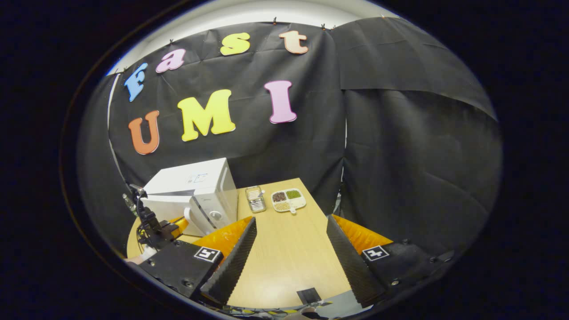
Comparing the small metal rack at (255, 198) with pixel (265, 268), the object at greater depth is the small metal rack at (255, 198).
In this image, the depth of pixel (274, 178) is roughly 0.99 m.
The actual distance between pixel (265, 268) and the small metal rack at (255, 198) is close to 0.38 m.
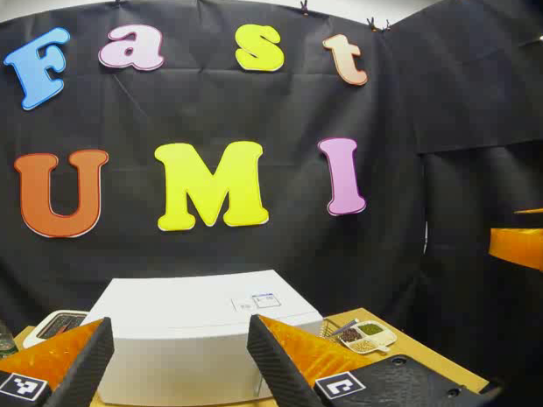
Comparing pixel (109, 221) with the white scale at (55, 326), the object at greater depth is pixel (109, 221).
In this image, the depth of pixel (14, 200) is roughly 0.54 m.
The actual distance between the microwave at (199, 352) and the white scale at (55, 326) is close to 0.31 m.
